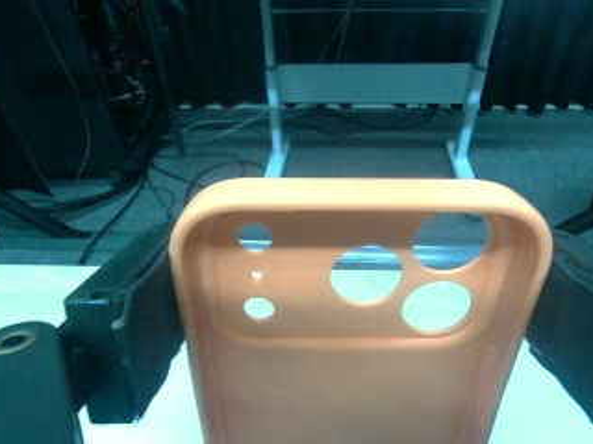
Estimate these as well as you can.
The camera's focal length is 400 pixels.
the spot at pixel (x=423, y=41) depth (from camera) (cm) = 164
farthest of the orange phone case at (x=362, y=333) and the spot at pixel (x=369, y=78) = spot at pixel (x=369, y=78)
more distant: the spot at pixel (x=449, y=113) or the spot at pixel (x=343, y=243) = spot at pixel (x=449, y=113)
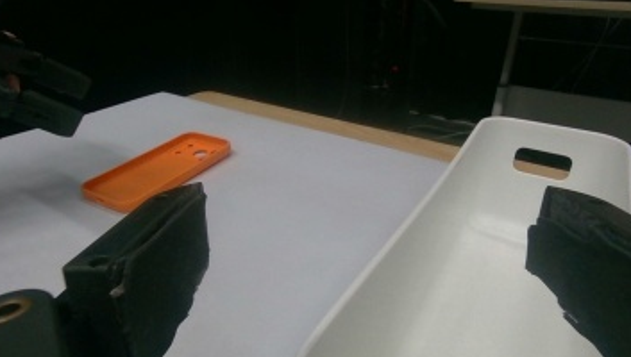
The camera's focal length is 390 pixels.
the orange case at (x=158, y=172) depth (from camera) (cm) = 43
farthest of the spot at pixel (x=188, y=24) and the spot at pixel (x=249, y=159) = spot at pixel (x=188, y=24)
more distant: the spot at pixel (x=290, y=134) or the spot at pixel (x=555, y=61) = spot at pixel (x=555, y=61)
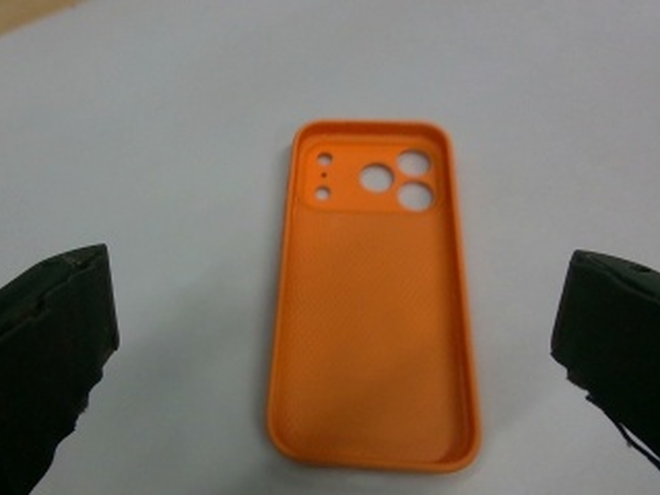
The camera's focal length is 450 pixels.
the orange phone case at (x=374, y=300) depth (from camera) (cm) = 19
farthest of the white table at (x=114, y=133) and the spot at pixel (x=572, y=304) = white table at (x=114, y=133)
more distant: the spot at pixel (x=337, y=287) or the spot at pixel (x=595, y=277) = spot at pixel (x=337, y=287)
